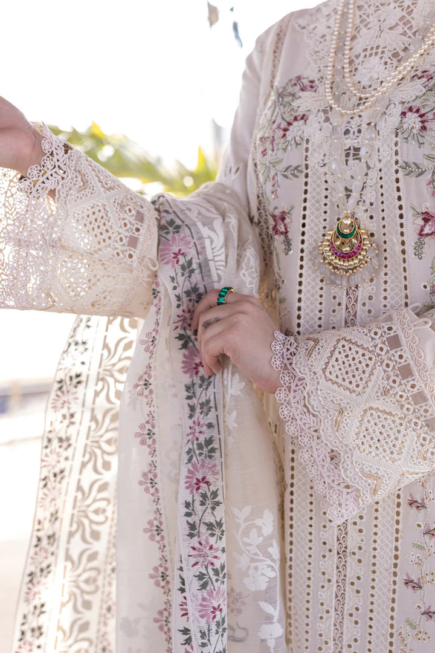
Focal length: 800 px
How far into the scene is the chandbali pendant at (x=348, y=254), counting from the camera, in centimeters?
~72.2cm.
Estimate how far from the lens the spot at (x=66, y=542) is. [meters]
~0.789m.
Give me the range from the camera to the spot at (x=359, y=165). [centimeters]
~73.5cm.
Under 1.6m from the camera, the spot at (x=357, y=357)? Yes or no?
Yes.
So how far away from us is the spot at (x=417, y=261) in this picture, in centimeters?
~70.2cm.
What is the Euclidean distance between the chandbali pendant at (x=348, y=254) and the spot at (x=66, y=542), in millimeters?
~390mm.
